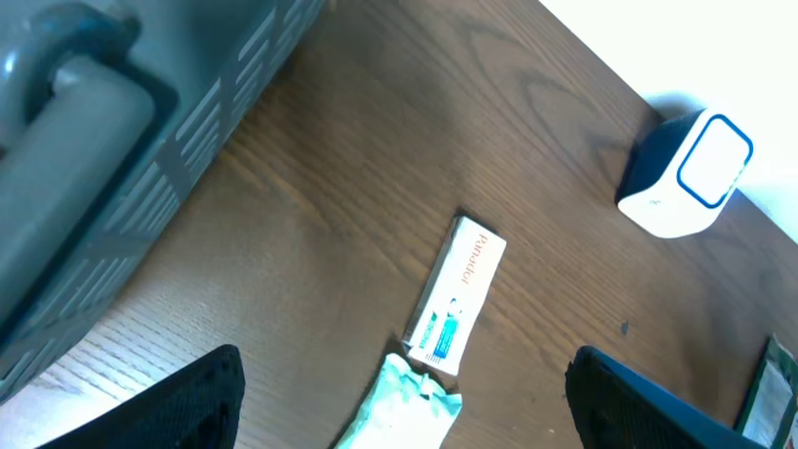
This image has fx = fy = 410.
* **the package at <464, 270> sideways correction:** Right: 5 cm
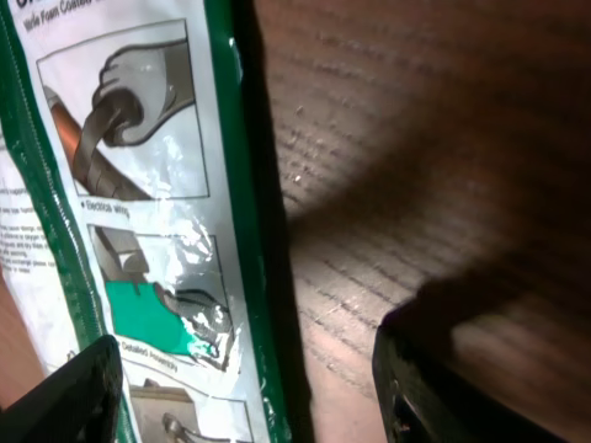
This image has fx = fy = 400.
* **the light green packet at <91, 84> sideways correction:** Left: 4 cm
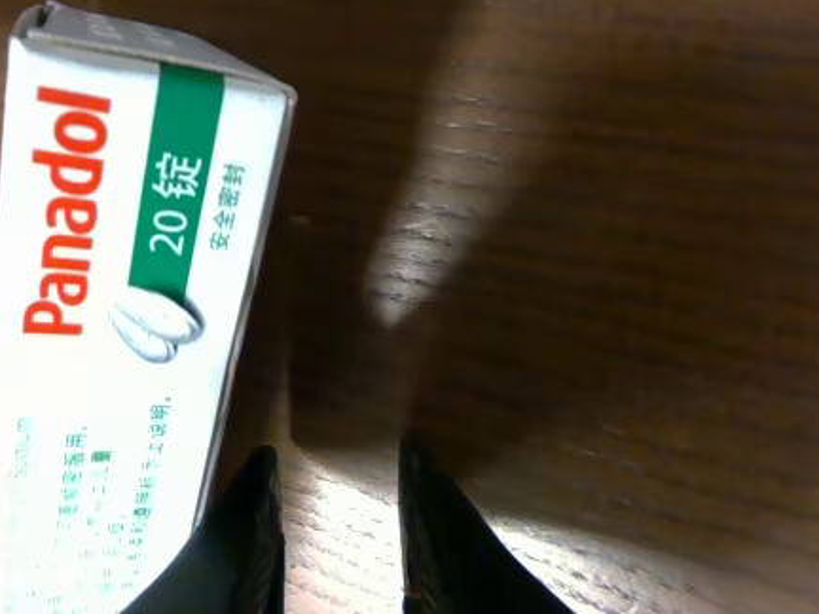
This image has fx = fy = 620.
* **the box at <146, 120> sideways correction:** Left: 2 cm
